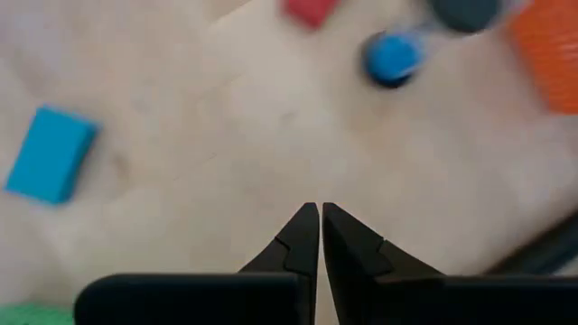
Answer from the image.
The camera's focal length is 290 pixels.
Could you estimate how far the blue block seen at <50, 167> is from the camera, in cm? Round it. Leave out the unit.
20
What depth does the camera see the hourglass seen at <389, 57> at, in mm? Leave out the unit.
214
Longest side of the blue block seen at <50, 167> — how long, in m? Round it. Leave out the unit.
0.06
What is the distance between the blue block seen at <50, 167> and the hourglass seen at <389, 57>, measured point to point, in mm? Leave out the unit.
251
